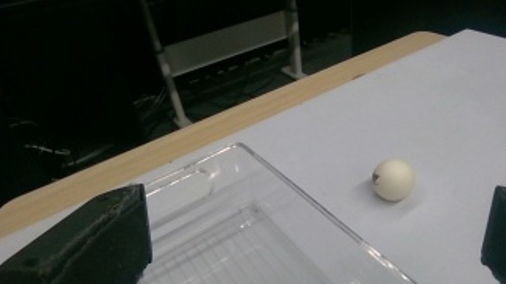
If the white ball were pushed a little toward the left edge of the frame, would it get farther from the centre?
no
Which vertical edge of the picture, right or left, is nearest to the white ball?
right
